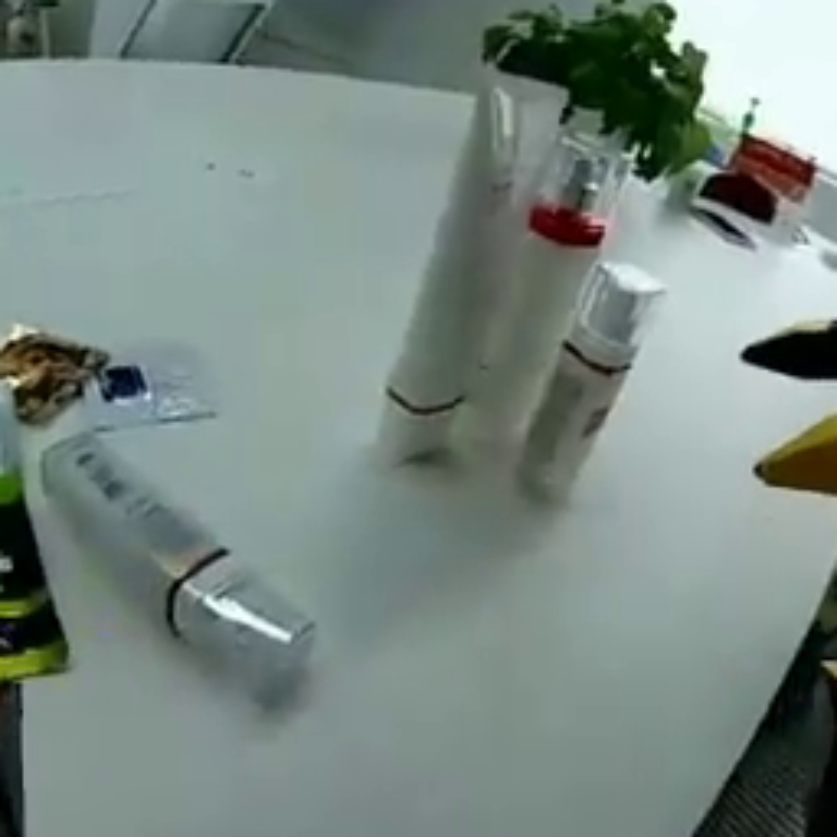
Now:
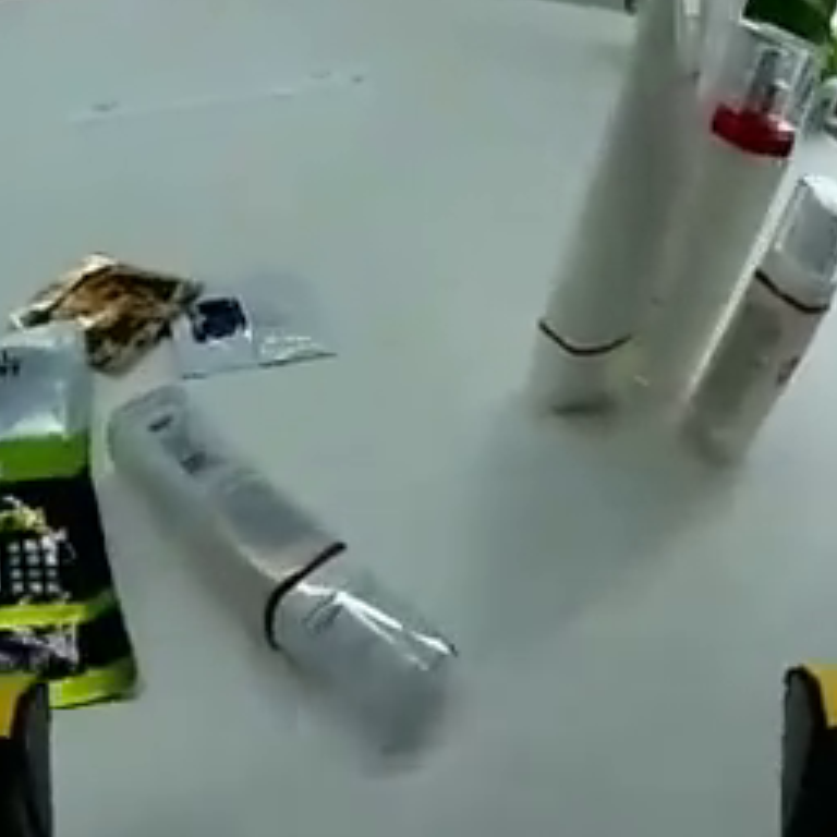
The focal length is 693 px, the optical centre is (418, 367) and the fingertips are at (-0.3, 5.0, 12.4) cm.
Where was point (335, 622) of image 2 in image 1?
[220, 612]
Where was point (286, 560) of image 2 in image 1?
[184, 562]
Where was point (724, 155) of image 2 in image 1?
[541, 247]
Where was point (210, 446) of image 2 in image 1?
[124, 476]
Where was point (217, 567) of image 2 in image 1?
[130, 570]
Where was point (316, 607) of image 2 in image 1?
[208, 595]
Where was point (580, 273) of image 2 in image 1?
[418, 346]
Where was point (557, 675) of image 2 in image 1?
[406, 662]
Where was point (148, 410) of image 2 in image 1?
[72, 449]
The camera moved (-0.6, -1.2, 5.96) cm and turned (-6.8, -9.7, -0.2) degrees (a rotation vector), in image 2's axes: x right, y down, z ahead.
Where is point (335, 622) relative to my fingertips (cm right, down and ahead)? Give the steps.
Same point in image 1: (220, 612)
Lens distortion: noticeable, but triangulation still works here
With the camera's turn undone = (220, 612) rotated by (6.8, 9.7, 0.2) degrees = (346, 516)
Parallax in y = 516 − 622 = -106 px
Pixels from centre = 516 − 367 = 149 px
Depth = (focal length × move down − pixels from centre × move ahead) ÷ parallax = (693 × (-1.2) − 149 × 5.96) ÷ (-106) = (-831.6 − 888.04) ÷ (-106) = -1719.64 ÷ (-106) = 16.2 cm
Right of the camera ≈ -2.1 cm
Down from the camera ≈ 6.3 cm
Offset = (right, down, depth) − fingertips = (-2.1, 6.3, 16.2) − (-0.3, 5.0, 12.4) = (-1.8, 1.3, 3.8) cm
Would closing now pinch that exact spot? no
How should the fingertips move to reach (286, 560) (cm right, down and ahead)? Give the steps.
Same point in image 1: (184, 562)
Lens distortion: too large to triangulate
Depth by eye ≈ 17.1 cm
Right of the camera ≈ -3.4 cm
Down from the camera ≈ 5.0 cm
Offset = (right, down, depth) − fingertips = (-3.4, 5.0, 17.1) − (-0.3, 5.0, 12.4) = (-3.1, 0.0, 4.7) cm
Would closing now pinch that exact spot? no
